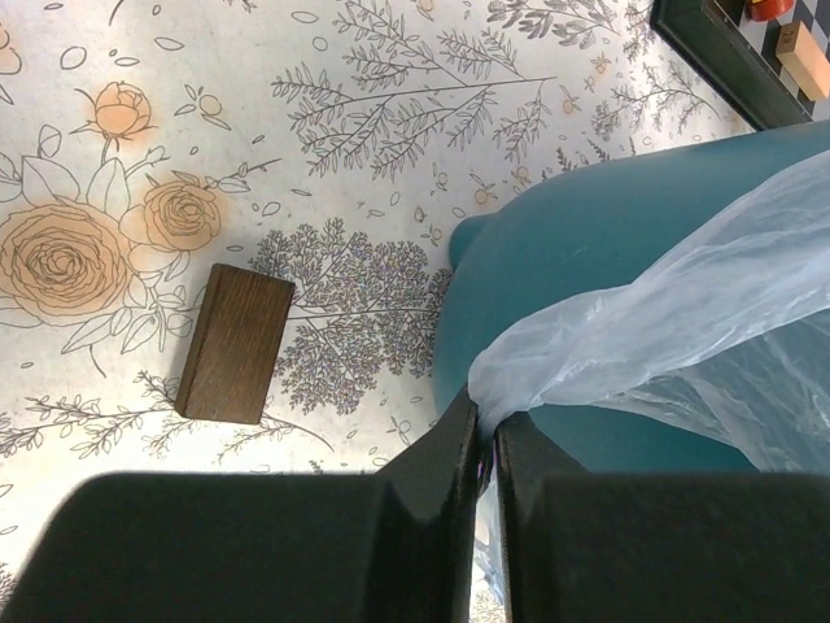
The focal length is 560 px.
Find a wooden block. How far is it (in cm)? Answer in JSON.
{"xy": [248, 297], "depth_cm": 21.6}
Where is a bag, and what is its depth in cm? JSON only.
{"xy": [824, 336], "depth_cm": 14.0}
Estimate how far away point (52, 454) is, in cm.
19.3
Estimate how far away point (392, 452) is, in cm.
28.4
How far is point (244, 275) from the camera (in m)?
0.215
